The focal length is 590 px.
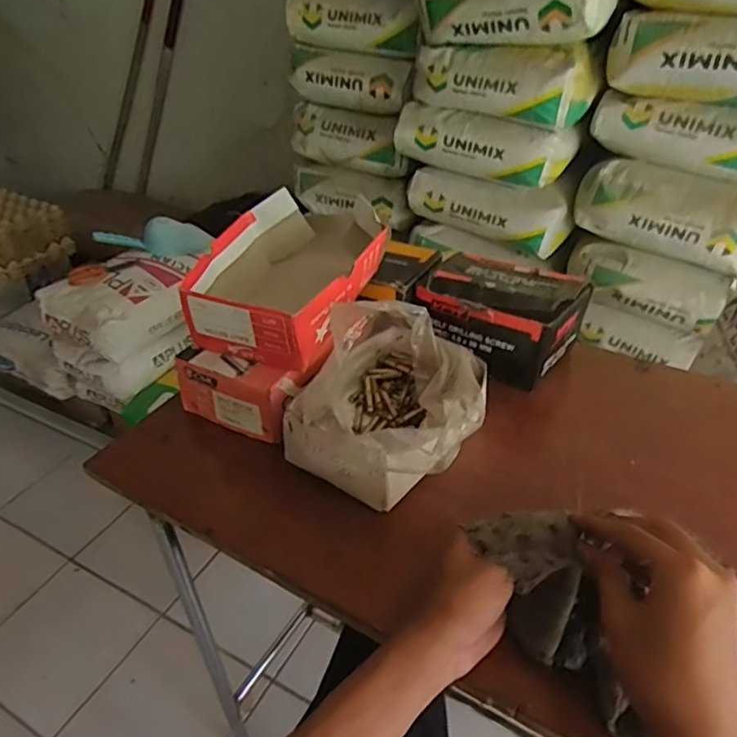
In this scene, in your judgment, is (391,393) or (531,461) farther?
(391,393)

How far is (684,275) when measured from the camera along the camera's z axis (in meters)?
1.19

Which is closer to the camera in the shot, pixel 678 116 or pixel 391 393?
pixel 391 393

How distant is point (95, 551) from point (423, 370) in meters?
1.14

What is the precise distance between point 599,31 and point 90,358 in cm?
124.5

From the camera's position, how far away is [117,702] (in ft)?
3.43

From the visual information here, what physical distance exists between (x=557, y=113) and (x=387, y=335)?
0.72 meters

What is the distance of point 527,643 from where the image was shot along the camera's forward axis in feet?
1.40

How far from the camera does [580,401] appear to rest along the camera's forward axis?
2.262 ft

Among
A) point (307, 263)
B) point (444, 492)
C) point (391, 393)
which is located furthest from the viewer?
point (307, 263)

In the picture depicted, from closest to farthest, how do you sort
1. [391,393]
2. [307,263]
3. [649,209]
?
[391,393] → [307,263] → [649,209]

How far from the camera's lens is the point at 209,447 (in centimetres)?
63.3

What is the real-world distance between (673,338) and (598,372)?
2.135 ft

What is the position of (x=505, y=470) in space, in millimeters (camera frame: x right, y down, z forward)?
(139, 104, 597)

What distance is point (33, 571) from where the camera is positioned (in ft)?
4.21

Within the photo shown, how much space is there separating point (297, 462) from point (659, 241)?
932 millimetres

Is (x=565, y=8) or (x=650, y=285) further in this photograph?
(x=650, y=285)

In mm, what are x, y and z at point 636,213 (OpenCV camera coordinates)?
(513, -295, 1175)

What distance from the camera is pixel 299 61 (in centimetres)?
143.1

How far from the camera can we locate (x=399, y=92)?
1346 millimetres

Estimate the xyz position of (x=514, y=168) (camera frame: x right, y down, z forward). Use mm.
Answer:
(292, -400, 1230)

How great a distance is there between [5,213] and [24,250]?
10.8 cm

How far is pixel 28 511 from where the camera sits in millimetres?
1424
